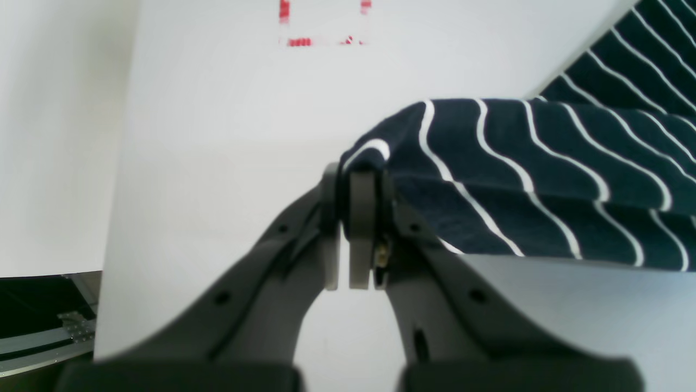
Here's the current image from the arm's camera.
Q1. How far does the point at x=388, y=190 lie from the point of view of this shot?
A) 51 millimetres
B) 99 millimetres
C) 194 millimetres
D) 26 millimetres
A1. B

Q2. How far does the point at x=367, y=299 lie from the point of view of this shot?
A) 129 millimetres
B) 221 millimetres
A2. B

Q3. How far does the point at x=406, y=291 lie from the point of view of this shot?
A) 85 millimetres
B) 157 millimetres
A3. A

Q4. How far does the point at x=181, y=58 lie from the point of view of this shot?
A) 288 millimetres
B) 48 millimetres
C) 87 millimetres
D) 158 millimetres
A4. A

